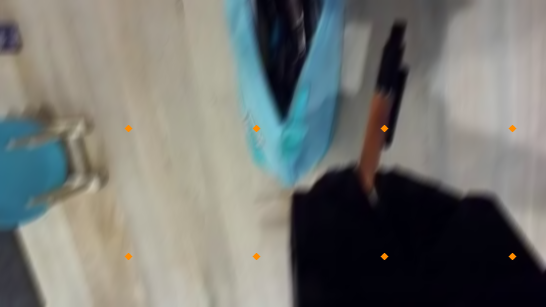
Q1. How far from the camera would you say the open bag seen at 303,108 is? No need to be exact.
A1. That's 27 cm.

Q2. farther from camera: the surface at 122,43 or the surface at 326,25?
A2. That would be the surface at 122,43.

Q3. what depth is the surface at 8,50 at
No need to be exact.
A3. About 41 cm.

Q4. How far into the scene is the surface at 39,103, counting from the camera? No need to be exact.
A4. It's 45 cm away.

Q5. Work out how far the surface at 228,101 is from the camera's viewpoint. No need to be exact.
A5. That's 38 cm.

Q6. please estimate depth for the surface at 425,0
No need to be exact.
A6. The depth is 31 cm.

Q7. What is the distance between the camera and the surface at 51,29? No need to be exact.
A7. Depth: 41 cm.

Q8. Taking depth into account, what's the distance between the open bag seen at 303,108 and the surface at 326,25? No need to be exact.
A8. Roughly 6 cm in a straight line.

